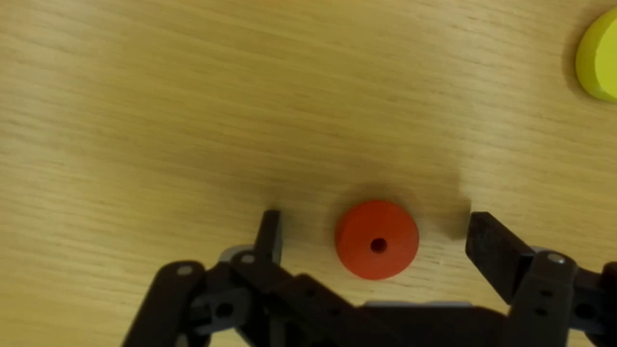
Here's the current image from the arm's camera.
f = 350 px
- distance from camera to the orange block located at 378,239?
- Close to 15.9 cm.
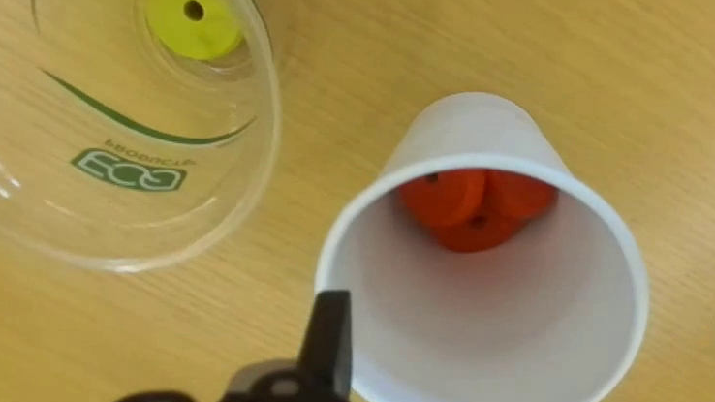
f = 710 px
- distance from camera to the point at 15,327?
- Close to 35.5 cm.
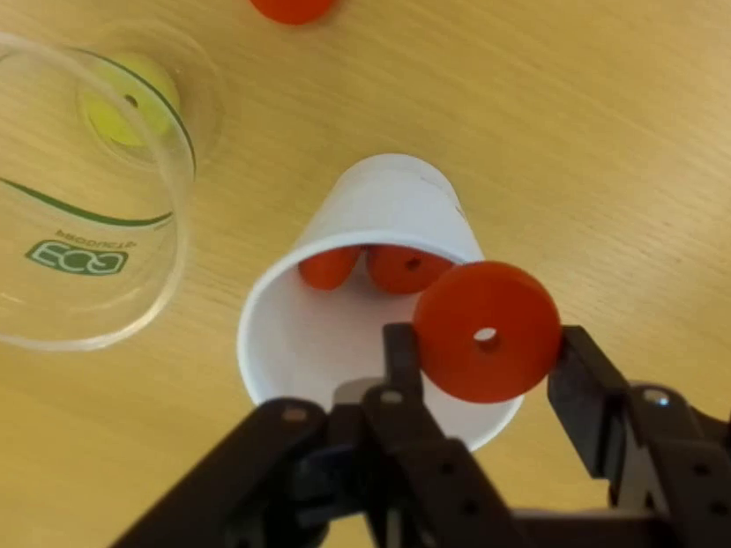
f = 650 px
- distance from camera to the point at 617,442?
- Close to 12.8 cm.
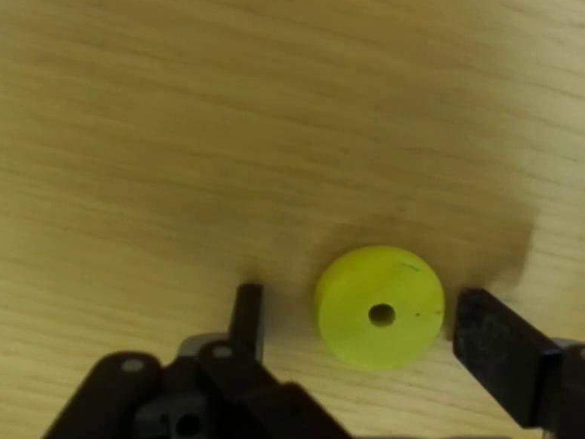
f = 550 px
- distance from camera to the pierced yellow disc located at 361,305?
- Close to 15.4 cm.
